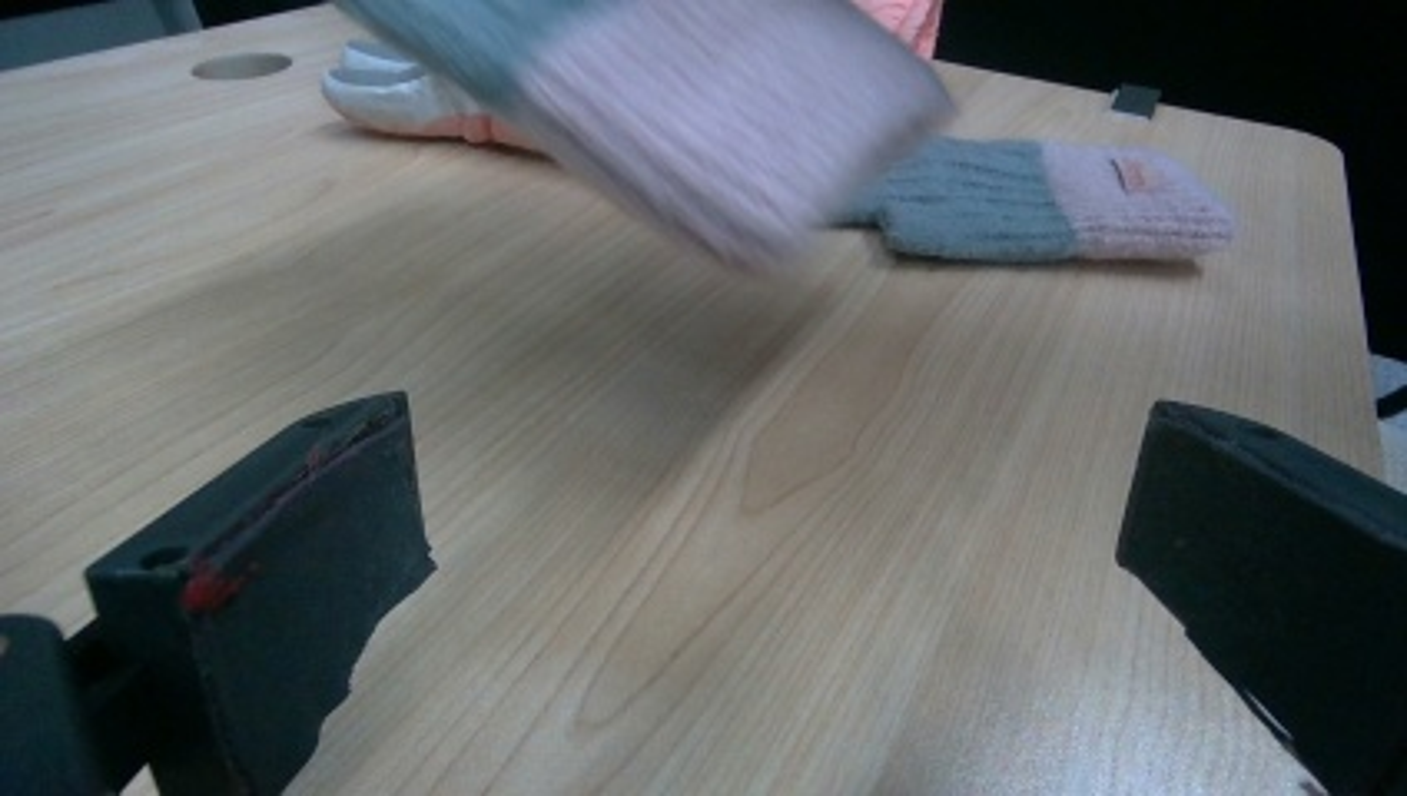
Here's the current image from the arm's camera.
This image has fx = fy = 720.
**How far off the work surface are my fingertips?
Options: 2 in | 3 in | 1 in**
2 in

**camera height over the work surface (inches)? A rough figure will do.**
5 in

